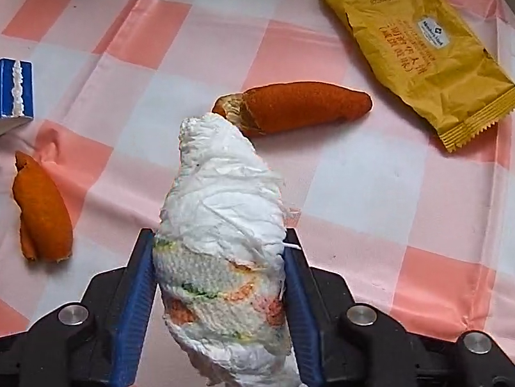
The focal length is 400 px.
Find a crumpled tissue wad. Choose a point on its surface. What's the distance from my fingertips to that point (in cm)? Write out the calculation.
Where the fingertips would meet: at (223, 253), depth ≈ 12.9 cm
Crumpled tissue wad: at (227, 264), depth ≈ 9.8 cm
Ahead = object depth − fingertip depth = 9.8 − 12.9 = -3.1 cm
Right of the fingertips ≈ 0.1 cm
Down from the fingertips ≈ -0.6 cm
Total distance = √(ahead² + right² + down²) = √((-3.1)² + 0.1² + (-0.6)²) = 3.2 cm
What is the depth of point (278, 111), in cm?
19.7
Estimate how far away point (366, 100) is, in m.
0.20
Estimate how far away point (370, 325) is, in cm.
7.2
